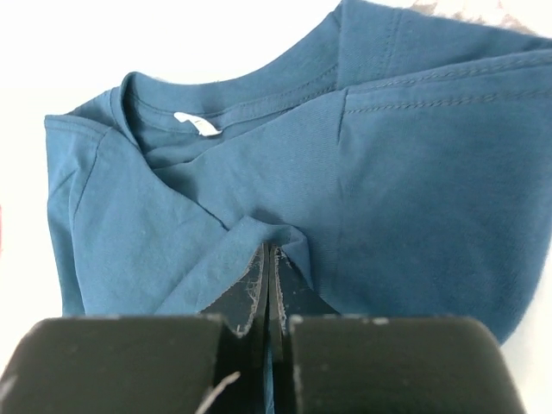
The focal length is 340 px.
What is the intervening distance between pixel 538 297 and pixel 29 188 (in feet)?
1.279

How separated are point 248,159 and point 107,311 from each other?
0.121m

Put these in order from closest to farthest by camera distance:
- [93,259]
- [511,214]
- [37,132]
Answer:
[511,214]
[93,259]
[37,132]

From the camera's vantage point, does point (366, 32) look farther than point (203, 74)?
No

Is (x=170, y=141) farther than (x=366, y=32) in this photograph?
Yes

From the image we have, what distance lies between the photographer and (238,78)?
0.159 metres

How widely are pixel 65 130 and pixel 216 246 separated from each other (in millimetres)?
143

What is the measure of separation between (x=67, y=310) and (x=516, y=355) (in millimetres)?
244

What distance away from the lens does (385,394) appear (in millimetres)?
29

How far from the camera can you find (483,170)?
10.4 cm

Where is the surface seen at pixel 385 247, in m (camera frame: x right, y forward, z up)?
(0.040, 0.120, -0.014)

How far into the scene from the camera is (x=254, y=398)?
65 millimetres

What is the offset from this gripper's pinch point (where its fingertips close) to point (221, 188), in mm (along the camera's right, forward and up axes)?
(-23, 12, 30)

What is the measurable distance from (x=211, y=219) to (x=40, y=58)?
0.248 m

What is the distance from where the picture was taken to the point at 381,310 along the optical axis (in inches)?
4.81

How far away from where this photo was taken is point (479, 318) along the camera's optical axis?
0.108 m

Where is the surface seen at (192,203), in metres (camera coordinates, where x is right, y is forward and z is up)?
(-0.041, 0.169, 0.002)

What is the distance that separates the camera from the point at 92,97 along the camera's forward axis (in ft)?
0.799

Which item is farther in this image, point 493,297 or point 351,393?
point 493,297

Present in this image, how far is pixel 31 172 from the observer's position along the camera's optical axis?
0.317 metres

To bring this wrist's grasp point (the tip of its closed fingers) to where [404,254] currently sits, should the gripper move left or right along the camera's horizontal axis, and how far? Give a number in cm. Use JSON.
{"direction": "right", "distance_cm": 4.7}

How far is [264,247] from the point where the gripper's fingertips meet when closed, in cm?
0.9

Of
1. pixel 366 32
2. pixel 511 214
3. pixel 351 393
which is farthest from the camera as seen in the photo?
pixel 366 32

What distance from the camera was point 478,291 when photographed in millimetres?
107

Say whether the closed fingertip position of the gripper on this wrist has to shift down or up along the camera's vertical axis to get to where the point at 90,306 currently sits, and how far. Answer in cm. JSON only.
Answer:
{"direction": "down", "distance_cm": 3.7}

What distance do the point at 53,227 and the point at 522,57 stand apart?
0.263 meters

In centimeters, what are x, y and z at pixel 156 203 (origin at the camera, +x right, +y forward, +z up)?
(-6.3, 18.1, 0.2)
